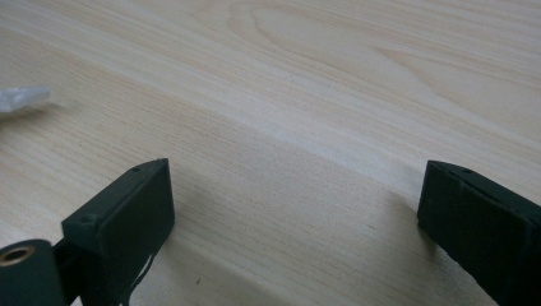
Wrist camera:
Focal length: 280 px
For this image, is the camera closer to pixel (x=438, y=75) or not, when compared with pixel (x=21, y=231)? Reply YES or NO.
NO.
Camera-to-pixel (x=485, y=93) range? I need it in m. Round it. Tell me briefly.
The distance between the lens and pixel (x=485, y=93) is 0.12 m.
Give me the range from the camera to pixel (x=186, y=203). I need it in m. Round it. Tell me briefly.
From the lens, pixel (x=186, y=203) is about 0.10 m away.
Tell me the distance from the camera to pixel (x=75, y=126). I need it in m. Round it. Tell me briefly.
The picture puts pixel (x=75, y=126) at a depth of 0.12 m.
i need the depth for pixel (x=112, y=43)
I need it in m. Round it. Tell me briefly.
The z-distance from the camera to pixel (x=112, y=43) is 0.14 m.
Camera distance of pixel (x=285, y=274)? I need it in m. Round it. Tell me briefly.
The camera is separated from pixel (x=285, y=274) by 0.09 m.
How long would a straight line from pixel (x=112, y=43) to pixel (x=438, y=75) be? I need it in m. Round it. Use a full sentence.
The actual distance between pixel (x=112, y=43) and pixel (x=438, y=75) is close to 0.16 m.
